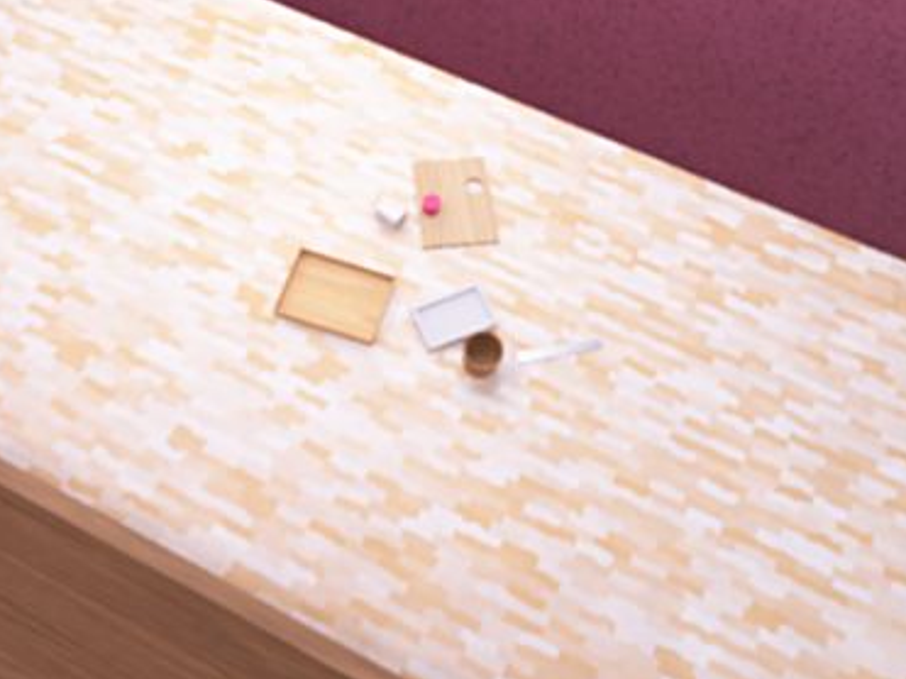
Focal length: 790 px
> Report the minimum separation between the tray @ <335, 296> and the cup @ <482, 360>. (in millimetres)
112 mm
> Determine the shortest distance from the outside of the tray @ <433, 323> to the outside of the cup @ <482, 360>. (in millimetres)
13 mm
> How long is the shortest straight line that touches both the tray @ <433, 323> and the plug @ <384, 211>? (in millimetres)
113 mm
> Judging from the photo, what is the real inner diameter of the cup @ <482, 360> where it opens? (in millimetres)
47 mm
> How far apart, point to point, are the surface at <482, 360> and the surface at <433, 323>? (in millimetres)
79 mm
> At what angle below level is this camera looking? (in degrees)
68 deg
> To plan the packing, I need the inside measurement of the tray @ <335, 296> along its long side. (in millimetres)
130 mm
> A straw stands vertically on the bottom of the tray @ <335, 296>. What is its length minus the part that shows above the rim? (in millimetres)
17 mm
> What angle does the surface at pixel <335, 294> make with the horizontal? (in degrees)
0 deg
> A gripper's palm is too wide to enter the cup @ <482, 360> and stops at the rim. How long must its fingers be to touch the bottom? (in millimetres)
40 mm
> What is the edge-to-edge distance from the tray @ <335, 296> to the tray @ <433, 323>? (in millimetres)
29 mm
